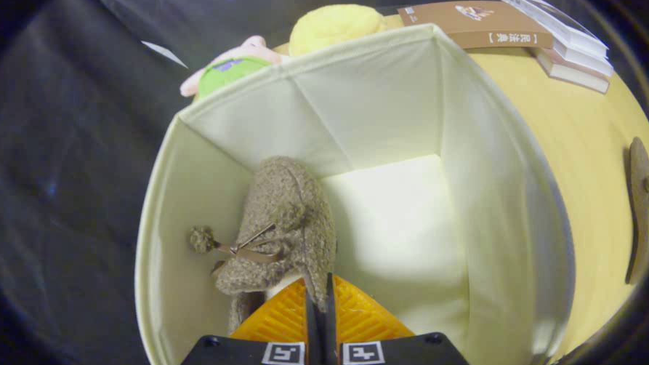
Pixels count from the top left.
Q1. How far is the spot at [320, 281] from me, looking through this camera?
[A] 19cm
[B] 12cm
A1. B

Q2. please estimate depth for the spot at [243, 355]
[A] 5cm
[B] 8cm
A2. A

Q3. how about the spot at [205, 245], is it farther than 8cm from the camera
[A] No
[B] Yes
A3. B

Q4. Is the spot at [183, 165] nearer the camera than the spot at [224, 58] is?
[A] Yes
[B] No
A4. A

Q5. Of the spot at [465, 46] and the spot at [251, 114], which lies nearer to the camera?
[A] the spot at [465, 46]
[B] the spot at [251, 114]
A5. B

